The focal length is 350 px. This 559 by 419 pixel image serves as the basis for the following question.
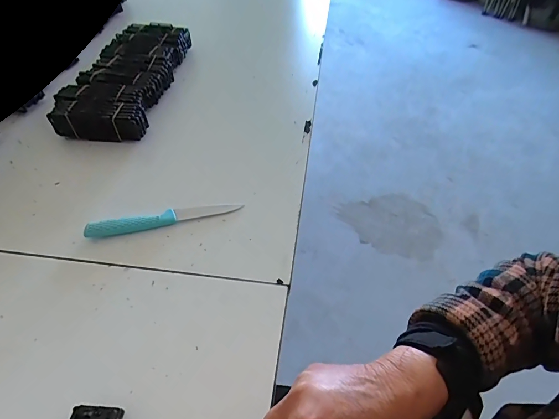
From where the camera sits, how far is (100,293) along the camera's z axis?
37.5 centimetres

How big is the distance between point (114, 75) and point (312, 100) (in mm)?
1596

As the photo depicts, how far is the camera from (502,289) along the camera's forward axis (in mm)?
315

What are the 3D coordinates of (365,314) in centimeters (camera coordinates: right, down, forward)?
(29.8, 36.4, 117.6)

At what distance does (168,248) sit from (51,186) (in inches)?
8.01

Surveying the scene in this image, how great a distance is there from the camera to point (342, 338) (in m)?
1.113

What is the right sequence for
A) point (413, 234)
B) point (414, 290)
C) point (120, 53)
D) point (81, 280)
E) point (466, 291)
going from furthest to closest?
point (413, 234)
point (414, 290)
point (120, 53)
point (81, 280)
point (466, 291)

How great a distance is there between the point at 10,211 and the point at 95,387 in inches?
10.69

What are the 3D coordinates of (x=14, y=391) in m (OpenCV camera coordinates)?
(-0.229, 0.158, 0.312)

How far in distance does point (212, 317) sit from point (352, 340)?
886 millimetres

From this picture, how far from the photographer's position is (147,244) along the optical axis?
0.419 metres

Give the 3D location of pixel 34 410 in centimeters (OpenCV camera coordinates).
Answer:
(-20.6, 17.1, 30.2)

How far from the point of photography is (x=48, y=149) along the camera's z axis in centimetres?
53.3

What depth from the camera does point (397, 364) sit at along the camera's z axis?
265mm

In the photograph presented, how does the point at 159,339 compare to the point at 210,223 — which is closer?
the point at 159,339

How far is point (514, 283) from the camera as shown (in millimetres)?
319

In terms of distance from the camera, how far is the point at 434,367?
0.260 metres

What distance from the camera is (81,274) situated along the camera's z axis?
38.9cm

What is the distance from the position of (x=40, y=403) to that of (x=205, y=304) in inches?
6.11

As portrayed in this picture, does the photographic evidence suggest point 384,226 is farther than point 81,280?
Yes

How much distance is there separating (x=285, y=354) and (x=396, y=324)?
15.83 inches

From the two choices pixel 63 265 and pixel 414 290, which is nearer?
pixel 63 265

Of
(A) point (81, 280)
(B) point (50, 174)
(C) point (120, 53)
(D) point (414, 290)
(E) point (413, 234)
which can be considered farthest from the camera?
(E) point (413, 234)
